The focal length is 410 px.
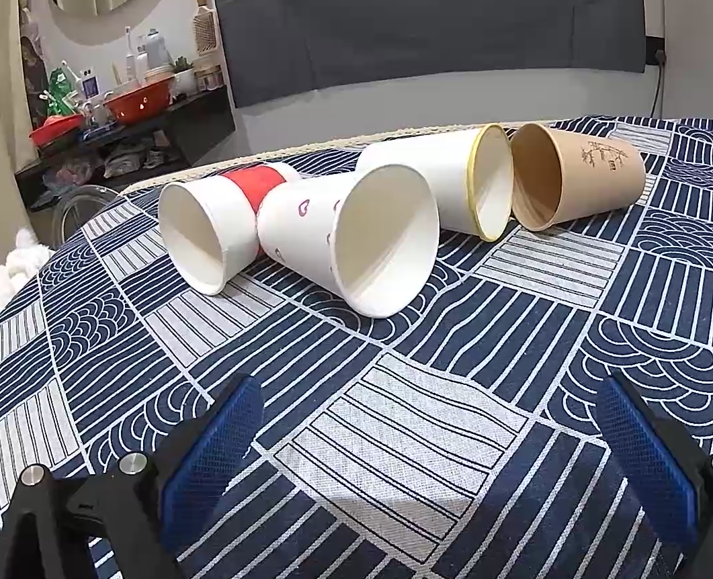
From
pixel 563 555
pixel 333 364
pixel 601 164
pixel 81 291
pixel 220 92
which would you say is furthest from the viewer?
pixel 220 92

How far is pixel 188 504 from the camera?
0.073 meters

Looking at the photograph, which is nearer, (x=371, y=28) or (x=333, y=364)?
(x=333, y=364)

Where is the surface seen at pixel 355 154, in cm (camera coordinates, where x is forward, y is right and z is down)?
(44.6, -0.4, -14.9)

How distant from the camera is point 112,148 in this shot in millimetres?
895

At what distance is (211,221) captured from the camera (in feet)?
0.716

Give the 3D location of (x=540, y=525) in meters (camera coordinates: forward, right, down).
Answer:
(0.108, 0.055, 0.078)

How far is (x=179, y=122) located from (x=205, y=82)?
8.84 inches

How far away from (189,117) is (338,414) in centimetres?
90.9

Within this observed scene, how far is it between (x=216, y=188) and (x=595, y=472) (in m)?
0.237

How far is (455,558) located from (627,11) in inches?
48.95

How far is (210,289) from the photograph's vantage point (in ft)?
0.848

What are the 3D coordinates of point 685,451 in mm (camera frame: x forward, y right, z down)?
(62, 67, 36)

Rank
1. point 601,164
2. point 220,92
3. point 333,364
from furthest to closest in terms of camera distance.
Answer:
point 220,92 > point 601,164 > point 333,364

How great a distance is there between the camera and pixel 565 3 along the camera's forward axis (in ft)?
2.503

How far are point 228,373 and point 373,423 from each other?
79 mm

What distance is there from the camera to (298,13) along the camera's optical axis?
86.5 centimetres

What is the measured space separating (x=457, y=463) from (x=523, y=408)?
0.117 ft

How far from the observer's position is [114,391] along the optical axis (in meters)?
0.196

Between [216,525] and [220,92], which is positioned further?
[220,92]

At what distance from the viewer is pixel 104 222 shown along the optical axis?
0.432 meters

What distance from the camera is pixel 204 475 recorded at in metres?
0.082

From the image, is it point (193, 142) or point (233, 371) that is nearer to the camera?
point (233, 371)
